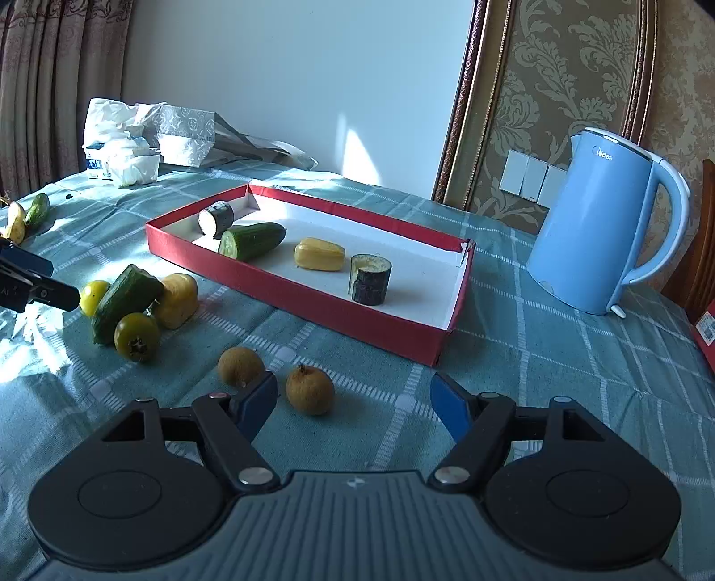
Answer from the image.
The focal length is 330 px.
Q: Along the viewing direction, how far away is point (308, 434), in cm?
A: 18.4 centimetres
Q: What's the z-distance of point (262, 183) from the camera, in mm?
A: 536 millimetres
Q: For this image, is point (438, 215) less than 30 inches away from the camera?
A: yes
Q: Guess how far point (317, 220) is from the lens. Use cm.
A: 42.4 centimetres
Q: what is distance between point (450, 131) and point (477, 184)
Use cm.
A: 12.4 centimetres
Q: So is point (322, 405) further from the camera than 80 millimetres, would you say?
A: yes
